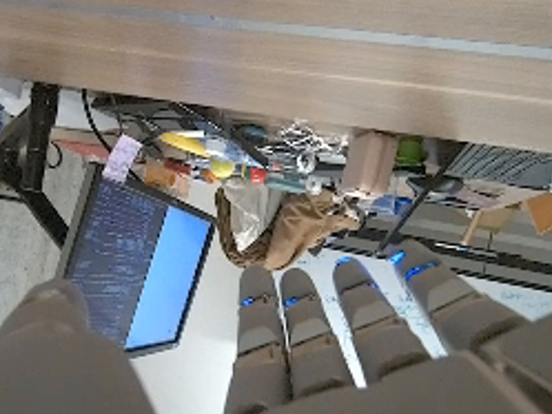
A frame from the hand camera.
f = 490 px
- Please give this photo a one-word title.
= Workspace
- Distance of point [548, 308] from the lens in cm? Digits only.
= 206.7
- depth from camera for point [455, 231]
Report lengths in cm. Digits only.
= 209.0
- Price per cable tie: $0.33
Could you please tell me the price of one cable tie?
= One cable tie costs $0.33.
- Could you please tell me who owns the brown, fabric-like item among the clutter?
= I'm sorry, but the photo doesn't show who owns it.
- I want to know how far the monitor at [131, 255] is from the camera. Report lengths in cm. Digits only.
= 101.3
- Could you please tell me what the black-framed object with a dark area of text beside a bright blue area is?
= It is a screen, such as a computer monitor.
